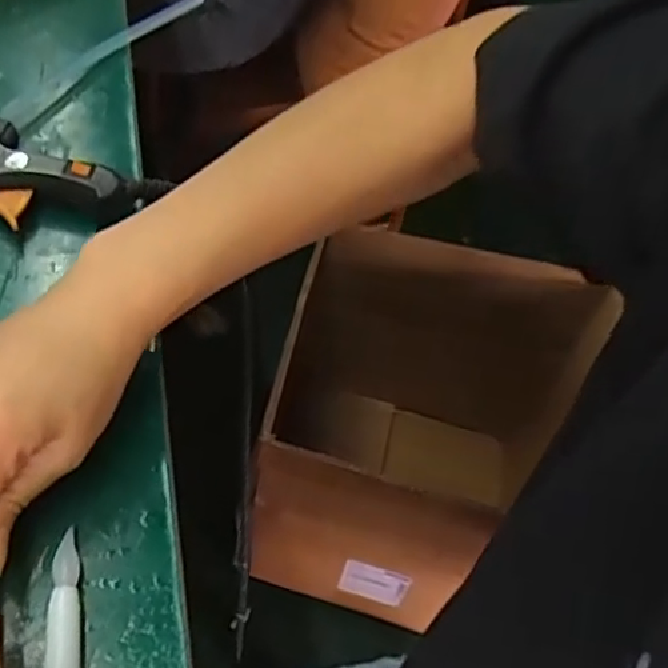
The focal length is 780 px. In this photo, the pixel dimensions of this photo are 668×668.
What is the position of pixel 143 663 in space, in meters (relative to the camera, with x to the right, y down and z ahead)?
(-0.072, 0.124, 0.283)

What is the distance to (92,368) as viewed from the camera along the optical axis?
0.954 feet

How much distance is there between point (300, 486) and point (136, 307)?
0.551 metres

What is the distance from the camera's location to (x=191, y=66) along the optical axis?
39.62 inches

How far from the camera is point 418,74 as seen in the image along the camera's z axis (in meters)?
0.363

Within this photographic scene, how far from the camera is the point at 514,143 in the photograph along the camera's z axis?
0.324m

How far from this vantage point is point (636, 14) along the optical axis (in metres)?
0.309

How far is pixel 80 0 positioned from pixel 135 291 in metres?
0.317

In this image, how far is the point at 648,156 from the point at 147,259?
18.0cm

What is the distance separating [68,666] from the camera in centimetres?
27.1

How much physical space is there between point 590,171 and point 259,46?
80.6 cm

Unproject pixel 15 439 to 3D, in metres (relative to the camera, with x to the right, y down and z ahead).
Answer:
(-0.114, 0.038, 0.262)

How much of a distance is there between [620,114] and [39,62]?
34.8 cm

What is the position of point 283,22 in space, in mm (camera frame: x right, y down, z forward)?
(-70, -389, 997)

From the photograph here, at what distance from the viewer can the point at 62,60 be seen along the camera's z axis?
47.8cm

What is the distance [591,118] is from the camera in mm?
306

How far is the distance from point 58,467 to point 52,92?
0.268 meters

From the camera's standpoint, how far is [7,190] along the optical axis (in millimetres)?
386
